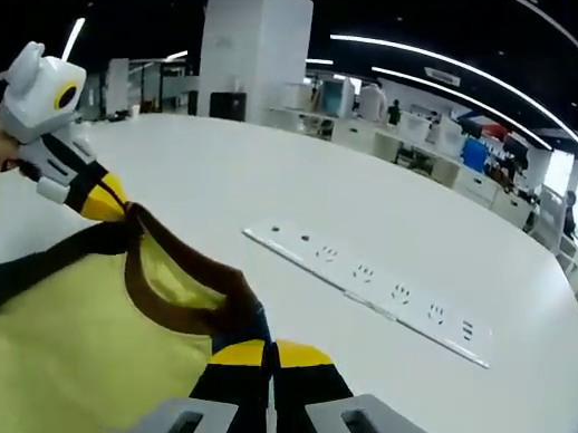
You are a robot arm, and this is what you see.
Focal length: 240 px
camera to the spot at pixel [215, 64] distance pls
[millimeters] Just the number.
2452
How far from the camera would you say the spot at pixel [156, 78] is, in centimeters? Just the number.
544.5
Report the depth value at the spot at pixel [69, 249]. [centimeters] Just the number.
16.0
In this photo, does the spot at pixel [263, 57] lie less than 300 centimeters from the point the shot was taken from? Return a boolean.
True
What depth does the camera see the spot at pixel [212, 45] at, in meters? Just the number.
2.365
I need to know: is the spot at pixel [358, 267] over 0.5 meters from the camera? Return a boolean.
False
